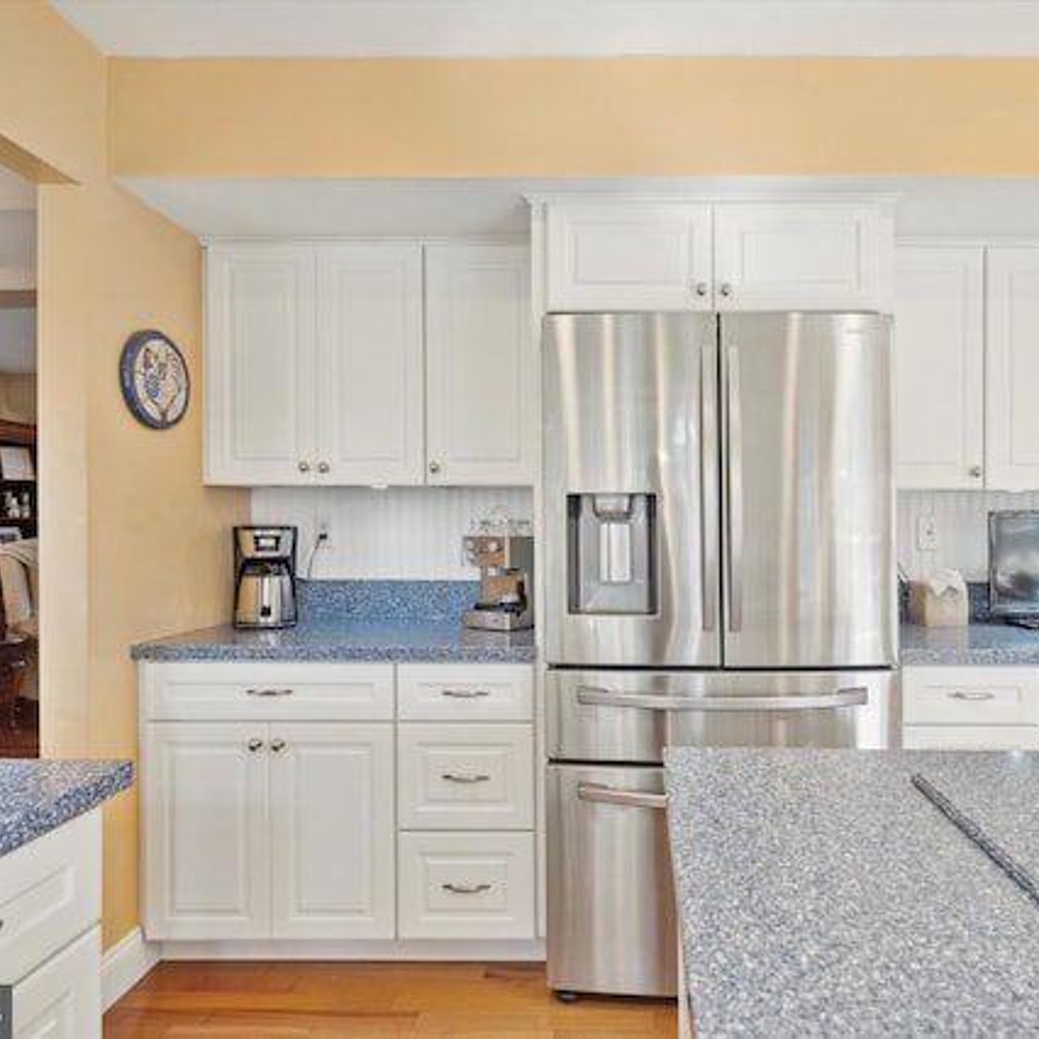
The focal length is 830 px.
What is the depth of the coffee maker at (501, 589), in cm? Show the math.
Edges: (497, 534), (497, 631)
Physical span ≈ 32.6 cm
Apparent span = 631 - 534 = 97 px
Distance from the camera = focal length * physical span / apparent span = 830 * 32.6 / 97 = 278.9 cm
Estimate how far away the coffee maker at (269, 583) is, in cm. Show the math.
Edges: (265, 525), (265, 629)
Physical span ≈ 35.6 cm
Apparent span = 629 - 525 = 104 px
Distance from the camera = focal length * physical span / apparent span = 830 * 35.6 / 104 = 284.1 cm
